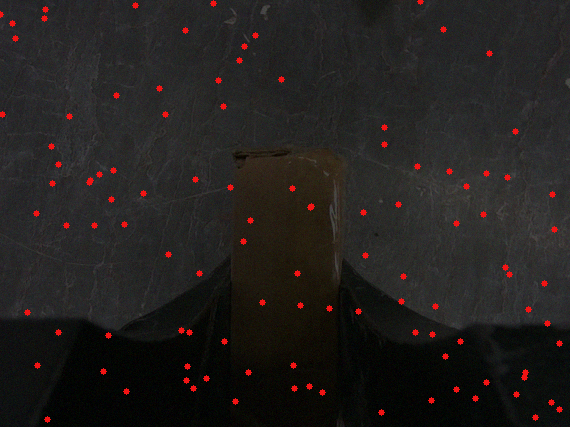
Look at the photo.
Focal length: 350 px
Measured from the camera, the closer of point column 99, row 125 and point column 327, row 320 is point column 327, row 320.
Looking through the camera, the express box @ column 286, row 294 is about 101 mm away.
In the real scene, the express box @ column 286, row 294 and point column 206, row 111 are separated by 185 mm, point to point.
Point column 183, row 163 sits 250 mm from the camera.
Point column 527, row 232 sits 216 mm from the camera.
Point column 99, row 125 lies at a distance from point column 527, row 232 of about 304 mm.
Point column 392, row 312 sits 84 mm from the camera.
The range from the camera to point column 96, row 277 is 258 mm.
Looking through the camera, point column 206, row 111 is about 248 mm away.
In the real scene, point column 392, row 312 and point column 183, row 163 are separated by 203 mm, point to point.
